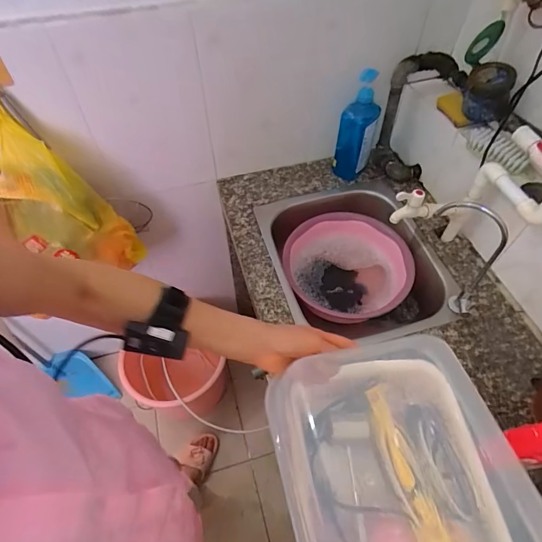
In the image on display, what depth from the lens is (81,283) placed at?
0.42 m

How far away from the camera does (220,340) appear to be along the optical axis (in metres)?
0.47

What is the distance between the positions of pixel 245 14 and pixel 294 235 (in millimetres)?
476

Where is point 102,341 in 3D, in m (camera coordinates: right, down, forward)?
(-0.699, 0.294, 1.571)

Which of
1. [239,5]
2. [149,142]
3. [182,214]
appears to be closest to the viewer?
[239,5]

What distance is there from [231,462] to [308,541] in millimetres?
1076

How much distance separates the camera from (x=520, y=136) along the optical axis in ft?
2.36

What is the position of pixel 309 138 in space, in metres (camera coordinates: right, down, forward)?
(0.103, -0.356, 1.015)

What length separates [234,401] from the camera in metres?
1.52

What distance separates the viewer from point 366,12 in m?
0.85

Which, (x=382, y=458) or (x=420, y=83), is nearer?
(x=382, y=458)

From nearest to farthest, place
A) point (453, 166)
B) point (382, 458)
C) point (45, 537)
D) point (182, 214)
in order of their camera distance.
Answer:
point (45, 537)
point (382, 458)
point (453, 166)
point (182, 214)

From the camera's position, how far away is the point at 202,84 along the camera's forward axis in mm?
849

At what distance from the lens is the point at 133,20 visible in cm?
71.0

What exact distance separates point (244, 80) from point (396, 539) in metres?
0.87

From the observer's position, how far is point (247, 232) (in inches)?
36.00

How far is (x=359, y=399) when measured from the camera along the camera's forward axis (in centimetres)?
58.5

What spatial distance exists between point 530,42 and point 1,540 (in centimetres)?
96.7

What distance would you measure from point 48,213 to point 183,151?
395mm

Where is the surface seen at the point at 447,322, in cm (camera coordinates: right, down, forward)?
(35.8, 10.4, 76.8)

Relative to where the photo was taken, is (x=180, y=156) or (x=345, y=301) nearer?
(x=345, y=301)

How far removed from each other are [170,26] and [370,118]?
47.7 cm
